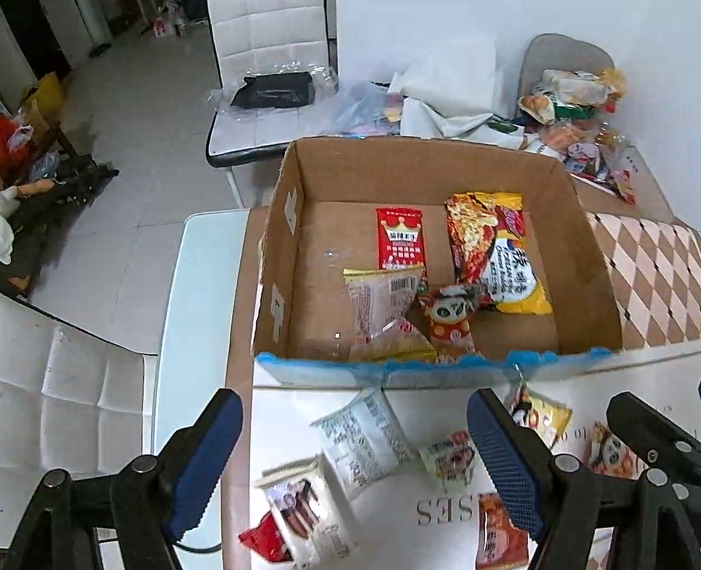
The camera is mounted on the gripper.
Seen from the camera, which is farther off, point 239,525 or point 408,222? point 408,222
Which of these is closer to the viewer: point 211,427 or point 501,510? point 211,427
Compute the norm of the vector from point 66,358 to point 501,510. 66.6 cm
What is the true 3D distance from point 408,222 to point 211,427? 38.9 cm
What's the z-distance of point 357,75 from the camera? 97.5 cm
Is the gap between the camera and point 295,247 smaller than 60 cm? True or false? true
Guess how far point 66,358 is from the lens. 43.0 cm
